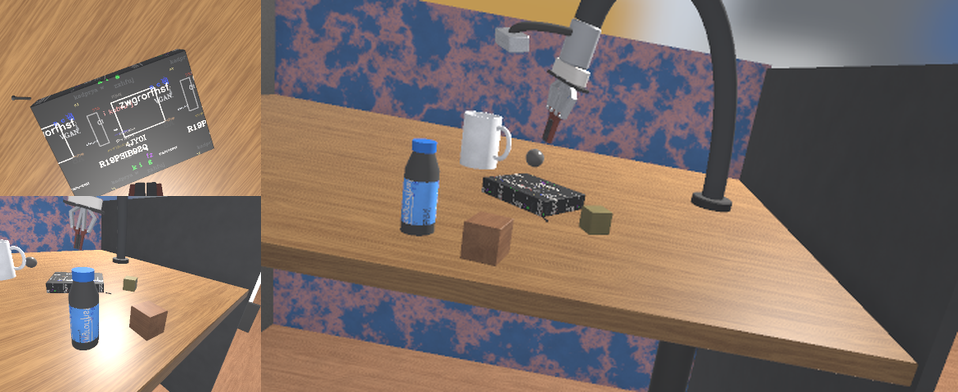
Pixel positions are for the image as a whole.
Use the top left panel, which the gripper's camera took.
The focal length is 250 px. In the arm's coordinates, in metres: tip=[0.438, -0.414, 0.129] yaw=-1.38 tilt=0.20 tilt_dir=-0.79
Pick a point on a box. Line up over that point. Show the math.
Box: at (125, 124)
Going straight down, the gripper lands at: (132, 140)
Error right in the picture ≈ -0.007 m
Error up in the picture ≈ 0.018 m
Picture right, in the arm's axes = (cos(yaw), sin(yaw)) = (cos(-1.38), sin(-1.38)) = (0.190, -0.982)
Picture up, in the arm's axes = (-sin(yaw), cos(yaw)) = (0.982, 0.190)
Move = error right * picture right + error up * picture up = -0.007 * (0.190, -0.982) + 0.018 * (0.982, 0.190) = (0.016, 0.010) m
Target = tip + move = (0.438, -0.414) + (0.016, 0.010) = (0.454, -0.404) m
Distance to move = sqrt(0.016^2 + 0.010^2) = 0.019 m
Lined up before moving (within 0.02 m)? 0.019 < 0.02, so yes
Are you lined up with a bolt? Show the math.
Bolt: at (20, 98)
Going straight down, the gripper lands at: (132, 140)
Error right in the picture ≈ -0.105 m
Error up in the picture ≈ 0.045 m
Picture right, in the arm's axes = (cos(yaw), sin(yaw)) = (cos(-1.38), sin(-1.38)) = (0.190, -0.982)
Picture up, in the arm's axes = (-sin(yaw), cos(yaw)) = (0.982, 0.190)
Move = error right * picture right + error up * picture up = -0.105 * (0.190, -0.982) + 0.045 * (0.982, 0.190) = (0.024, 0.112) m
Target = tip + move = (0.438, -0.414) + (0.024, 0.112) = (0.462, -0.302) m
Distance to move = sqrt(0.024^2 + 0.112^2) = 0.115 m
Lined up (within 0.02 m)? 0.115 >= 0.02, so no
